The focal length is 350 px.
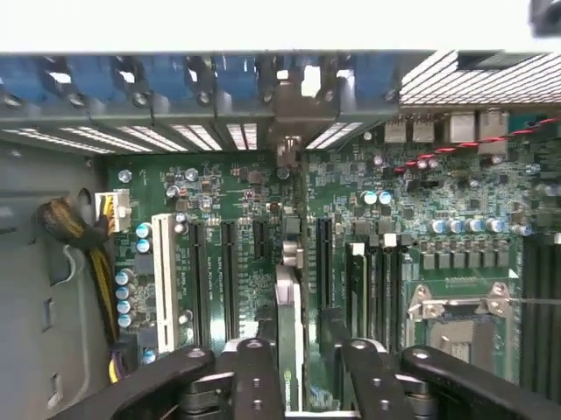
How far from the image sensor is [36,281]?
15.7 centimetres

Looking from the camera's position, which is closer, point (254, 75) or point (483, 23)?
point (483, 23)

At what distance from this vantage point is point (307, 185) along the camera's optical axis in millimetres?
226

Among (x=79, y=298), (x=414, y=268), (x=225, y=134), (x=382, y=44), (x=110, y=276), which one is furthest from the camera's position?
(x=414, y=268)

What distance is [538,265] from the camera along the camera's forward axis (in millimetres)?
238

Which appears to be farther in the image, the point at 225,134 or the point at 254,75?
the point at 225,134

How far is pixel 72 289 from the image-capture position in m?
0.185

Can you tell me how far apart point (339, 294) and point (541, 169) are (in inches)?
6.44

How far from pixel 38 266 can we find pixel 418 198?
8.65 inches

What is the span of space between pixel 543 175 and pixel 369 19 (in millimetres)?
230

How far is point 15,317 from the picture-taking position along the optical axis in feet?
0.469

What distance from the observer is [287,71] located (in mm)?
112

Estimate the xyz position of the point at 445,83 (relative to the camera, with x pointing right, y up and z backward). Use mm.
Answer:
(70, 55, -144)

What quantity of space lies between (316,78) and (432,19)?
0.045m

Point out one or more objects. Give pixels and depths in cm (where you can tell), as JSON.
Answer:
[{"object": "gpu", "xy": [289, 307]}, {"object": "green motherboard", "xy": [263, 219], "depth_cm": 22.5}]

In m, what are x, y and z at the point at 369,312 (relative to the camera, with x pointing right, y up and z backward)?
(0.060, -0.066, -0.230)

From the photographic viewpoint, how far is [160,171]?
0.219 m

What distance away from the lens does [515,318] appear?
23.9 centimetres
